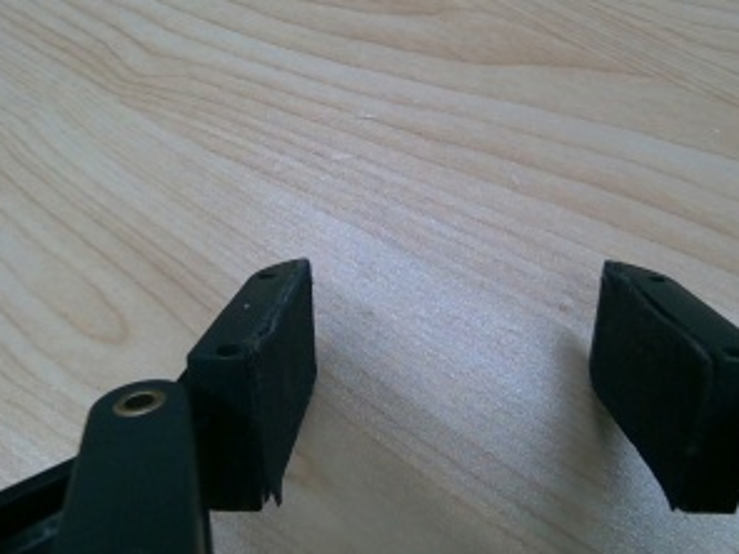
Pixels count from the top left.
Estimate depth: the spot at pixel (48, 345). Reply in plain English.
Maybe 11.4 cm.
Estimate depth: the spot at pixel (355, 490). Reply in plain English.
Maybe 9.6 cm.
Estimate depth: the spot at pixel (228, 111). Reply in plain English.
Maybe 14.5 cm.
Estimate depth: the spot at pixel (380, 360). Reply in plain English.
Maybe 10.8 cm.
